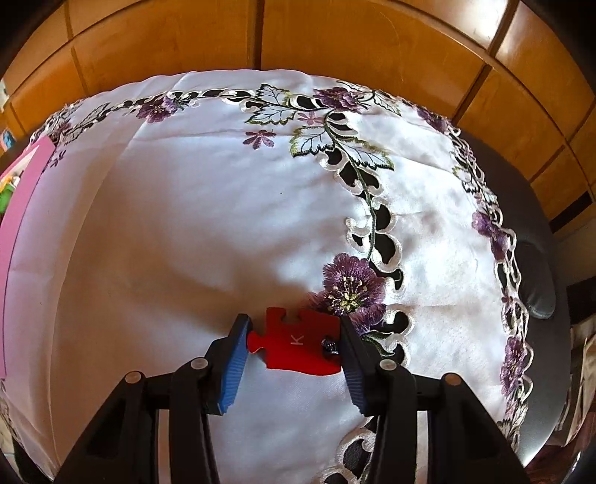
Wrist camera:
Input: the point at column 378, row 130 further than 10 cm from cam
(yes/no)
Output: Yes.
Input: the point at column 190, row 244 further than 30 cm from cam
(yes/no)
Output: No.
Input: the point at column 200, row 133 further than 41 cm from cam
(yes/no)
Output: No.
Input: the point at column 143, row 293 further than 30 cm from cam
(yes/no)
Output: No.
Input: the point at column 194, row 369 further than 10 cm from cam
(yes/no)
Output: No.
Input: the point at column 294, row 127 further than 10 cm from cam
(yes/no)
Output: Yes.
